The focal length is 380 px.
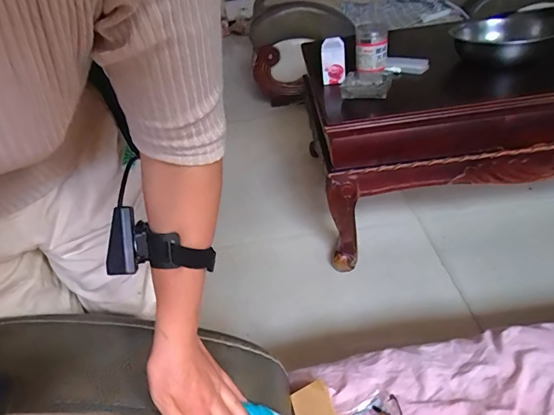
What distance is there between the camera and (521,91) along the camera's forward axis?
1022mm

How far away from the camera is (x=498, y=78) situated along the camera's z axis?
1066 mm

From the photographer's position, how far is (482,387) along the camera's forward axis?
0.526 metres

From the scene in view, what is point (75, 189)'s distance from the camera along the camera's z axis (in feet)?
1.583

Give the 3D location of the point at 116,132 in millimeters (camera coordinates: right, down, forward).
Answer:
(-203, -95, 479)

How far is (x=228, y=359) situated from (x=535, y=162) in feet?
3.281

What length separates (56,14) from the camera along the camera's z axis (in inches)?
7.55

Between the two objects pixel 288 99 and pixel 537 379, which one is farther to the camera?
pixel 288 99

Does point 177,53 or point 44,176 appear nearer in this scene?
point 177,53

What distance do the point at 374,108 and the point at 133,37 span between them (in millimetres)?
1069

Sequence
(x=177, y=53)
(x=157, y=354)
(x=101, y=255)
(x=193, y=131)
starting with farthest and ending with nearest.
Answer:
(x=101, y=255), (x=157, y=354), (x=193, y=131), (x=177, y=53)

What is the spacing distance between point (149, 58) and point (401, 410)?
1.683 feet

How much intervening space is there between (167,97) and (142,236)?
16.4cm

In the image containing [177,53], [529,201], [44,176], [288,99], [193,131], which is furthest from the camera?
[288,99]

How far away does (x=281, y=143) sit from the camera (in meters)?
2.124

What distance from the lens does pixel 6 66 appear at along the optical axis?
7.95 inches

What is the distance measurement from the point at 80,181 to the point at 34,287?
172mm

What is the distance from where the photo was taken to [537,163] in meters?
1.039

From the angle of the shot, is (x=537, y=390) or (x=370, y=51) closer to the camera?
(x=537, y=390)

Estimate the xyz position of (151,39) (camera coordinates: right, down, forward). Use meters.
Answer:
(-0.073, -0.098, 0.221)

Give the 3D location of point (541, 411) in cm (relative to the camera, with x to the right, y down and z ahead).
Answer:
(34.4, 26.5, 49.3)

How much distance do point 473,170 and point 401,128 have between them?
0.799ft

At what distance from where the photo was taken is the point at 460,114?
3.158 ft
